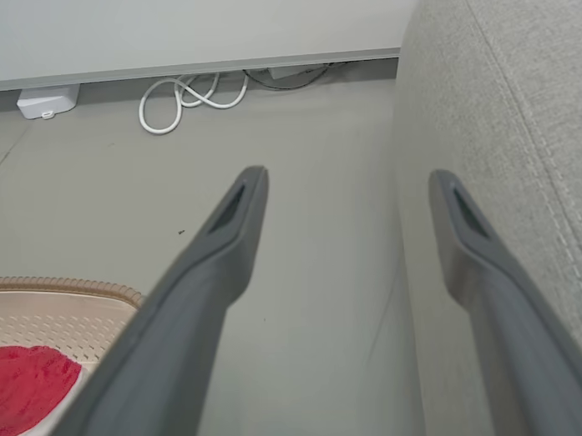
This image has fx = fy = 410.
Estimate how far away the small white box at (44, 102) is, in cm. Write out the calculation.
True size: about 10.2 cm
Edge pixels: (18, 106), (76, 99)
Size in pixels = sqrt((76 - 18)^2 + (106 - 99)^2) = 58 px
Depth = focal length * true size / size in pixels = 410 * 10.2 / 58 = 72.1 cm
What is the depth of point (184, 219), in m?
0.581
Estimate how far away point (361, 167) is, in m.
0.643
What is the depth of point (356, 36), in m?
0.703
